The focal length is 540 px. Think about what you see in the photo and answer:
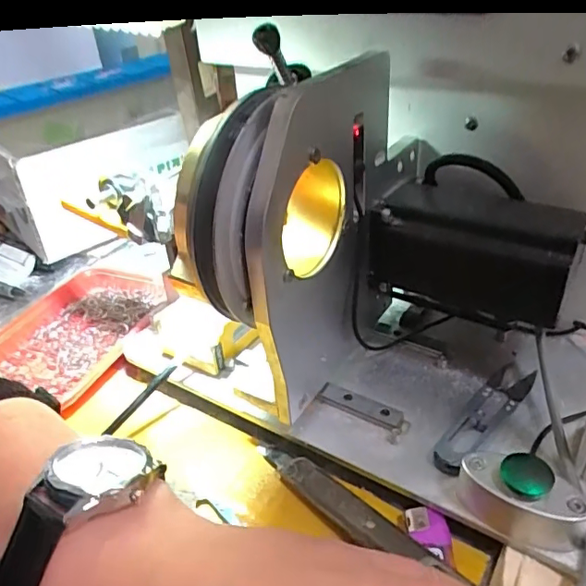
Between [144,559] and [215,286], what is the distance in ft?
0.38

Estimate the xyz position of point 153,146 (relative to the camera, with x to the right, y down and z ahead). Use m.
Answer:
(-0.148, -0.156, 0.572)

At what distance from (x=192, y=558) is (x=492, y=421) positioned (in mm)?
195

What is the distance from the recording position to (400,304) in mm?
406

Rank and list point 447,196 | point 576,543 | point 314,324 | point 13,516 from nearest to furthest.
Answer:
point 13,516 < point 576,543 < point 314,324 < point 447,196

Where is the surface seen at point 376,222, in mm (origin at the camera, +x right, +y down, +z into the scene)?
(50, -42, 318)

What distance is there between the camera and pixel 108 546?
7.61 inches

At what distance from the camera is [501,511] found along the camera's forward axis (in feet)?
0.87

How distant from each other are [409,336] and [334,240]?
116 millimetres

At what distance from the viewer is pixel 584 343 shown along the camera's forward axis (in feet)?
1.20

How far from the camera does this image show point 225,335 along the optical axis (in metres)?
0.37

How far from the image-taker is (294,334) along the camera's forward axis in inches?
11.59

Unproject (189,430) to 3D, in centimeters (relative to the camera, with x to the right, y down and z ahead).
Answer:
(-6.9, 9.1, 35.7)

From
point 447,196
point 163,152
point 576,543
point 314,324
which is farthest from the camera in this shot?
point 163,152

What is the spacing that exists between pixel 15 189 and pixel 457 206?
0.40 meters

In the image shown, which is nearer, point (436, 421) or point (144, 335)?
point (436, 421)

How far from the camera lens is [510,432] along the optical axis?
1.003ft

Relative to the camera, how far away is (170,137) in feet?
1.83

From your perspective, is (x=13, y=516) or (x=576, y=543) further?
(x=576, y=543)

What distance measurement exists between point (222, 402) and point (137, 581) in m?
0.17

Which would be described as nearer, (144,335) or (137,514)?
(137,514)

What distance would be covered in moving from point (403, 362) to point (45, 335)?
11.50 inches

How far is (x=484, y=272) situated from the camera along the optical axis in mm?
339
